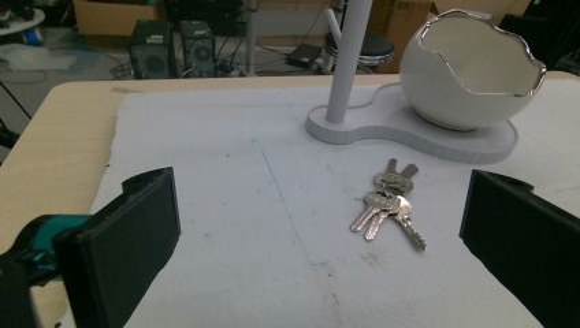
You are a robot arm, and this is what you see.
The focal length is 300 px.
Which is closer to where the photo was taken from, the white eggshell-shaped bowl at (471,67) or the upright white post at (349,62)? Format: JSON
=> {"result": "upright white post"}
